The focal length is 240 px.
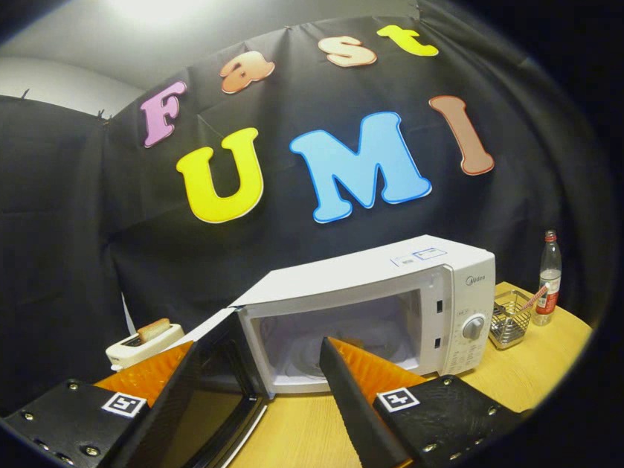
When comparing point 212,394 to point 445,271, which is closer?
point 212,394

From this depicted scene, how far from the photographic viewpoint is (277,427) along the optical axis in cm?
27.0

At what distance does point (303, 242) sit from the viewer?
0.70m

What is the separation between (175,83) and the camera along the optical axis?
754mm

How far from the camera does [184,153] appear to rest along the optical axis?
74.6 centimetres

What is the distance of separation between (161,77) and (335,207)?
2.23 metres

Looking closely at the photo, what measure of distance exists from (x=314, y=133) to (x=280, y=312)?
591 millimetres

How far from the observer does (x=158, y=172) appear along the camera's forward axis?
29.80 inches

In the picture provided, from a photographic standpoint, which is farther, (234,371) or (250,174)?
(250,174)

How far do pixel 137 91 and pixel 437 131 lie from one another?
2.35 m

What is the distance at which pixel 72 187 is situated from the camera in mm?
599

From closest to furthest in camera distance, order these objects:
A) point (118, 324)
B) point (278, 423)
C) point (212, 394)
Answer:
point (212, 394), point (278, 423), point (118, 324)

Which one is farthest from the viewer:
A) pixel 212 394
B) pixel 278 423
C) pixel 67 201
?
pixel 67 201

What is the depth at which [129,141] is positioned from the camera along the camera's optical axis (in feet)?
2.56

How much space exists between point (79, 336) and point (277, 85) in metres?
1.25

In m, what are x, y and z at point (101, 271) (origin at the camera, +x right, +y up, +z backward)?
(-0.821, -0.165, -0.687)

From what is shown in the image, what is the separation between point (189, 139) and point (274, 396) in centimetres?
92.9

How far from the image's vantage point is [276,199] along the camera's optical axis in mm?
703

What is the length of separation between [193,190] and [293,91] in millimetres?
511

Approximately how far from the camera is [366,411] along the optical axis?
0.07m

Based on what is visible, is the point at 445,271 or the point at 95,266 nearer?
the point at 445,271

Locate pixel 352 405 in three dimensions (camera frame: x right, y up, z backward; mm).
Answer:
(24, -85, -81)

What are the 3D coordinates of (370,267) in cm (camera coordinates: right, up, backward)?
(9.4, -5.8, -37.2)
